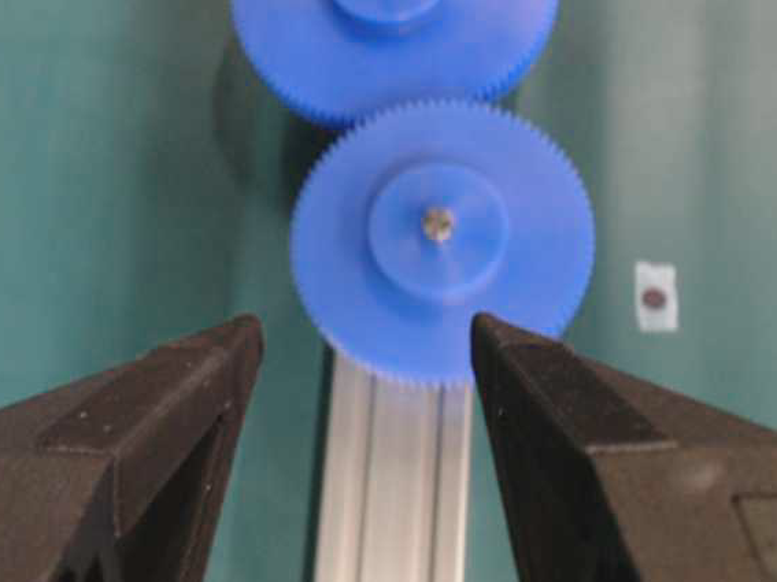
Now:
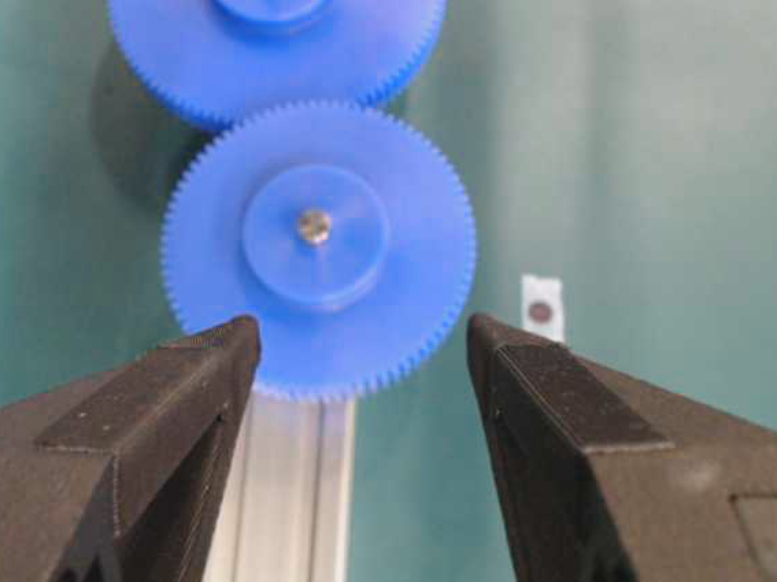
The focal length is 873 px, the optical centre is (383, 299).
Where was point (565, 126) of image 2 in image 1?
[676, 114]
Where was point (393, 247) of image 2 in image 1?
[513, 242]
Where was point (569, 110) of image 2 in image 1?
[680, 98]
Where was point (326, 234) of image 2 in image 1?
[449, 231]
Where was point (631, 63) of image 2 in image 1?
[743, 49]
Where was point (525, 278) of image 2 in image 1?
[639, 266]
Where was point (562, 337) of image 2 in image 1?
[675, 324]
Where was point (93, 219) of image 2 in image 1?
[219, 213]
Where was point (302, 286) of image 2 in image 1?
[426, 281]
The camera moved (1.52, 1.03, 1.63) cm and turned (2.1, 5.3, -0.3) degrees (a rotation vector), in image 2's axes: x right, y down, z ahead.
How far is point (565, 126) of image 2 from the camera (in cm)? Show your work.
Same point in image 1: (676, 114)
Lens distortion: small
With the camera's turn undone = (676, 114) rotated by (-2.1, -5.3, 0.3) degrees = (588, 153)
Parallax in y = 153 - 126 = 27 px
Pixels from centre = 153 - 299 = -146 px
Depth = (focal length * move down - pixels from centre * move ahead) / parallax = (873 * 1.03 - (-146) * 1.63) / 27 = (899.19 - (-237.98)) / 27 = 1137.17 / 27 = 42.1 cm
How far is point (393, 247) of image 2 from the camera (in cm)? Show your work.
Same point in image 1: (513, 242)
Lens distortion: small
With the camera's turn undone = (513, 242) rotated by (-2.1, -5.3, 0.3) degrees = (431, 275)
Parallax in x = 431 - 393 = 38 px
Pixels from centre = 431 - 383 = 48 px
Depth = (focal length * move right - pixels from centre * move ahead) / parallax = (873 * 1.52 - 48 * 1.63) / 38 = (1326.96 - 78.24) / 38 = 1248.72 / 38 = 32.9 cm
